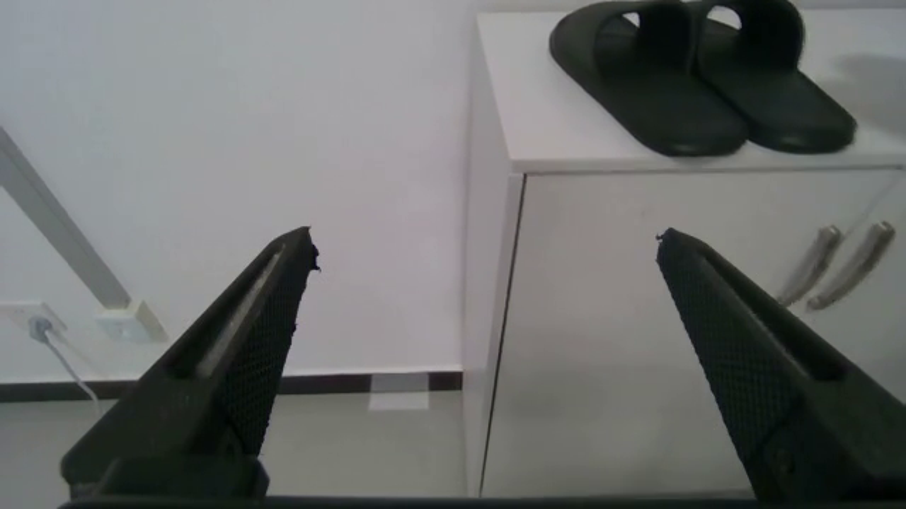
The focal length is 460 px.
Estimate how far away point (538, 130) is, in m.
0.239
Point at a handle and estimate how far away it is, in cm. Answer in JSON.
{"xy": [882, 232], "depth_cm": 27.5}
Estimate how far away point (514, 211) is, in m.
0.241
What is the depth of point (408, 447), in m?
0.764
